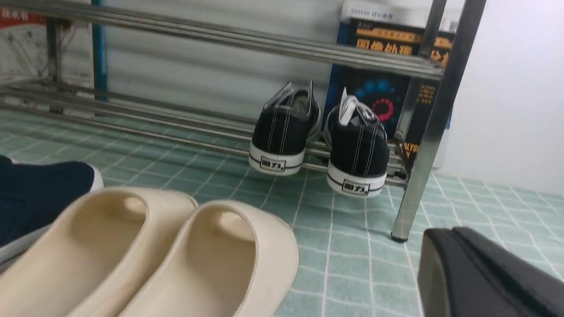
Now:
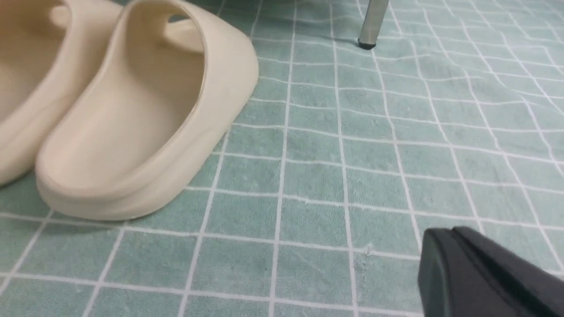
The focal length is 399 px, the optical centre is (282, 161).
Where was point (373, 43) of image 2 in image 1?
[406, 237]
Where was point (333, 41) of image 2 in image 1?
[367, 233]
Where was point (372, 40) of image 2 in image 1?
[404, 234]
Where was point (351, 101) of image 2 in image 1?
[386, 298]
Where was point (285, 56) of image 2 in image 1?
[323, 245]
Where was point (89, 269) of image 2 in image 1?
out of view
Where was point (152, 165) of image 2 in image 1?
out of view
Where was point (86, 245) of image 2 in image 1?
out of view
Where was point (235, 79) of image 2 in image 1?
[278, 275]
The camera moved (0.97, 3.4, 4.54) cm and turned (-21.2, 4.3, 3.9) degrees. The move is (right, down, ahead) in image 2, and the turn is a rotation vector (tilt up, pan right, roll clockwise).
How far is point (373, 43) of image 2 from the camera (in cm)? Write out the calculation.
Same point in image 1: (406, 237)
Lens distortion: small
With the camera's turn undone = (406, 237) rotated by (21.2, -4.3, -3.9) degrees = (374, 80)
Shift in y = 80 - 43 = 37 px
Pixels from centre = 80 - 161 = -81 px
Depth = (focal length * move down - pixels from centre * move ahead) / shift = (399 * 3.4 - (-81) * 4.54) / 37 = (1356.6 - (-367.74)) / 37 = 1724.34 / 37 = 46.6 cm
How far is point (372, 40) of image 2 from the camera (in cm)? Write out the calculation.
Same point in image 1: (404, 234)
Lens distortion: small
With the camera's turn undone = (404, 234) rotated by (21.2, -4.3, -3.9) degrees = (372, 77)
Shift in y = 77 - 40 = 37 px
Pixels from centre = 77 - 161 = -84 px
Depth = (focal length * move down - pixels from centre * move ahead) / shift = (399 * 3.4 - (-84) * 4.54) / 37 = (1356.6 - (-381.36)) / 37 = 1737.96 / 37 = 47.0 cm
